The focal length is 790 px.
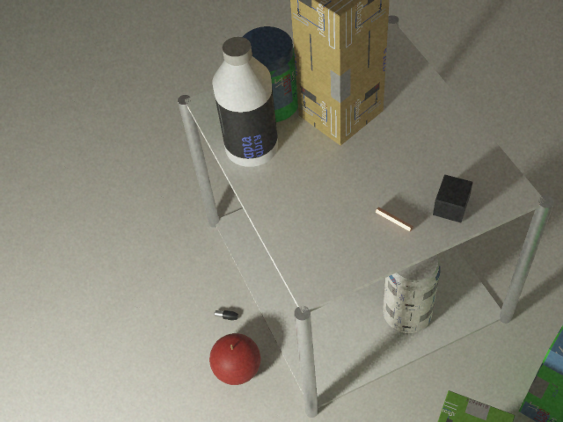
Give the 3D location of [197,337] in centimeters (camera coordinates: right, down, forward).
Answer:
(-11.9, 18.0, 112.9)

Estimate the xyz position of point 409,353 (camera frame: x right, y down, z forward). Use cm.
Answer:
(17.5, 19.6, 108.6)

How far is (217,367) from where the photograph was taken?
1.045 meters

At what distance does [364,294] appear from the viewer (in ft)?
3.753

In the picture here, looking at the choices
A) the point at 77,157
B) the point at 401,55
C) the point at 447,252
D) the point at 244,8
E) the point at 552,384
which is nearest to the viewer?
the point at 552,384

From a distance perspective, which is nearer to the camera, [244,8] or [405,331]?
[405,331]

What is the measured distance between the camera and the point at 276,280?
1.166 metres

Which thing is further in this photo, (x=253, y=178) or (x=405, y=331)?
(x=405, y=331)

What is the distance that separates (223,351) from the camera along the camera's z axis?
3.430 feet

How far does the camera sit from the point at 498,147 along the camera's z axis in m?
0.933

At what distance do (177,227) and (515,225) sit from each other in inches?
20.38

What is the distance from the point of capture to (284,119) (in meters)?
0.971

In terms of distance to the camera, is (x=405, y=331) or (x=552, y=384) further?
(x=405, y=331)

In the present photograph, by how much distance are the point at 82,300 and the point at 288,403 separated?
0.348m

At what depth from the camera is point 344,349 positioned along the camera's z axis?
109.7cm

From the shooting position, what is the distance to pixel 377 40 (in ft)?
2.847

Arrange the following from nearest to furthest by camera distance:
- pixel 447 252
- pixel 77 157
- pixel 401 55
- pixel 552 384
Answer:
pixel 552 384 < pixel 401 55 < pixel 447 252 < pixel 77 157

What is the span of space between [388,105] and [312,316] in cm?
32.9

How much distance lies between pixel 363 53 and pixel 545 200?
26.1cm

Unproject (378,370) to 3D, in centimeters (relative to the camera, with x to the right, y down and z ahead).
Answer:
(13.2, 21.6, 107.6)

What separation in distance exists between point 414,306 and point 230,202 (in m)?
0.367

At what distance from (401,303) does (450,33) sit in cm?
62.3

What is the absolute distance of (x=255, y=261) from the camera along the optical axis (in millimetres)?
1188
